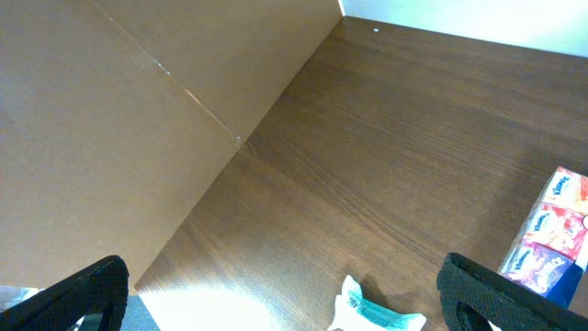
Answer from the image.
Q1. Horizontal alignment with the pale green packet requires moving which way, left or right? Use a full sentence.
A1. For alignment with the pale green packet, the direction of travel is right.

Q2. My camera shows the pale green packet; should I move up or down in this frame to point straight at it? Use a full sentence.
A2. For the jaws to point directly at the pale green packet, the camera frame direction is down.

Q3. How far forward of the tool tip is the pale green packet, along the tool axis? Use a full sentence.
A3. To be level with the pale green packet, the gripper must still advance 203 mm.

